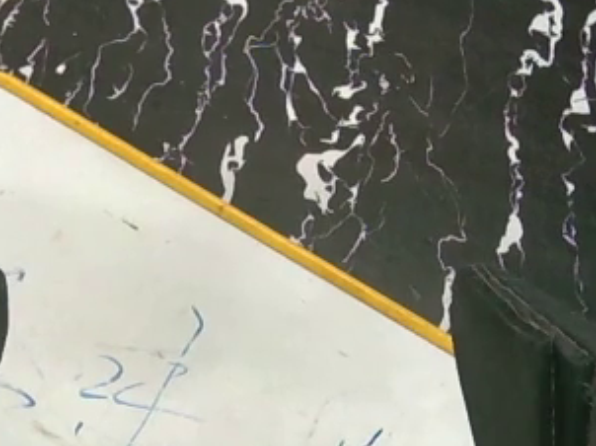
Input: quick check: pixel (338, 381) or pixel (149, 52) closer to cam?
Output: Pixel (338, 381) sits closer.
Input: quick check: pixel (99, 206) or pixel (547, 121) closer to cam?
Output: Pixel (99, 206) sits closer.
Input: distance camera pixel (158, 385)
Answer in cm.
Output: The depth is 33.8 centimetres.
Input: Depth reading at pixel (30, 295)? Answer in cm.
Output: Estimated at 33.8 centimetres.
